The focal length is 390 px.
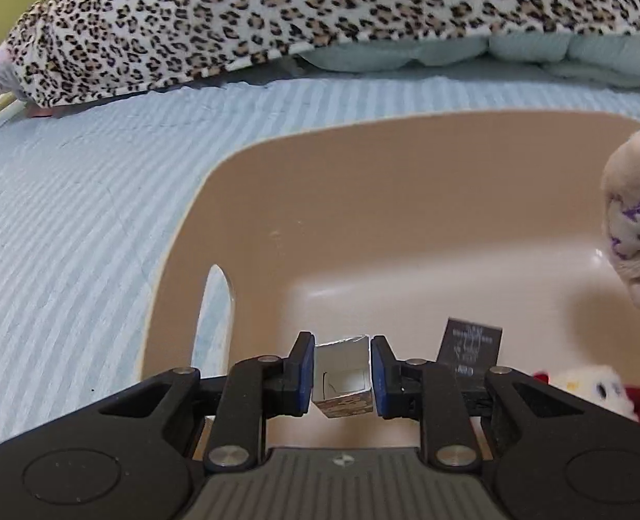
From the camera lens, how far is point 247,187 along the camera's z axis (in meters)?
0.214

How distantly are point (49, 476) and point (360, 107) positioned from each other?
1.597ft

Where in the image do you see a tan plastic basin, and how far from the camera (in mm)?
(250, 201), 219 mm

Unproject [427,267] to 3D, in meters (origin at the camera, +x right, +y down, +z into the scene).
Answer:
(0.075, 0.005, 0.266)

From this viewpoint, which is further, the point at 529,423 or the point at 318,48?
the point at 318,48

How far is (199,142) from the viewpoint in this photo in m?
0.441

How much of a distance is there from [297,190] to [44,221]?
34.1 centimetres

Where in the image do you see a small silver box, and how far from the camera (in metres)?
(343, 378), 0.132 metres

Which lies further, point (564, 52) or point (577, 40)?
point (564, 52)

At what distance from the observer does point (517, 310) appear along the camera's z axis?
23.5 cm

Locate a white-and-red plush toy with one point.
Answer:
[597,388]

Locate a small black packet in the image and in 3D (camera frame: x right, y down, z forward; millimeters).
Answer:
(470, 350), at (80, 49, 192)

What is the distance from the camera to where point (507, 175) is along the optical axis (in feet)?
0.741

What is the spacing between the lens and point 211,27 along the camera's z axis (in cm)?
49.9

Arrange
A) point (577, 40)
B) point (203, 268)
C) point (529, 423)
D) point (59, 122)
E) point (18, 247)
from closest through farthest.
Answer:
point (529, 423) → point (203, 268) → point (18, 247) → point (577, 40) → point (59, 122)

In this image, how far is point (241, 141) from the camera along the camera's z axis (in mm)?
429

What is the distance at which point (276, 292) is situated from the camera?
25.8 cm

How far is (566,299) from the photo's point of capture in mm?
232

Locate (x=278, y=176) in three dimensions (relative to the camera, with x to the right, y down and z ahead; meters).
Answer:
(-0.024, -0.049, 0.221)

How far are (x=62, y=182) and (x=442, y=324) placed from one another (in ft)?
1.588

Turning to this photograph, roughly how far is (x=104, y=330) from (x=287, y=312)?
0.469ft
